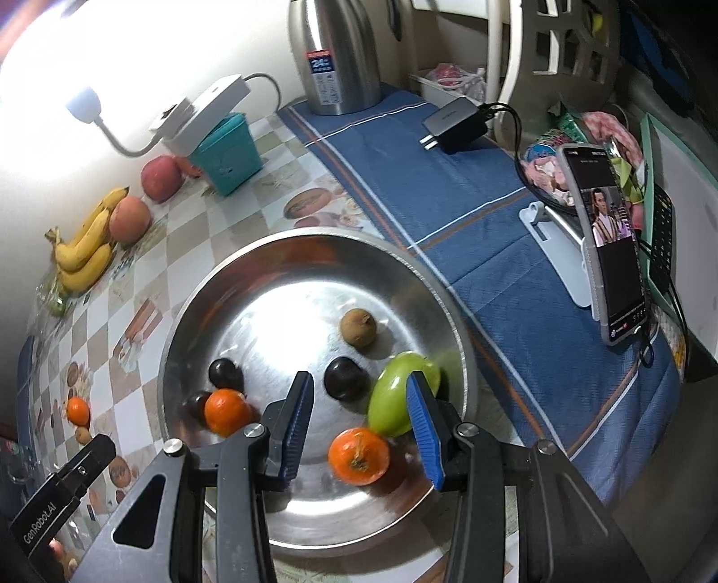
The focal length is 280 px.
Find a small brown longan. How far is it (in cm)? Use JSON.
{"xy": [357, 326], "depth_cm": 18.1}
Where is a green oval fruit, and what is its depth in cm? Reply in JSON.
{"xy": [387, 418], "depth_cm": 14.7}
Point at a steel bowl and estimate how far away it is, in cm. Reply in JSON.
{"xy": [270, 308], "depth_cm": 22.2}
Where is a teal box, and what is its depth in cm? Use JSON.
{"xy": [228, 156], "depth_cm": 26.1}
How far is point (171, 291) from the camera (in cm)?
25.1
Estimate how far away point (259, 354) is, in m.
0.209
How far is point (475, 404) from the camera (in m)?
0.140
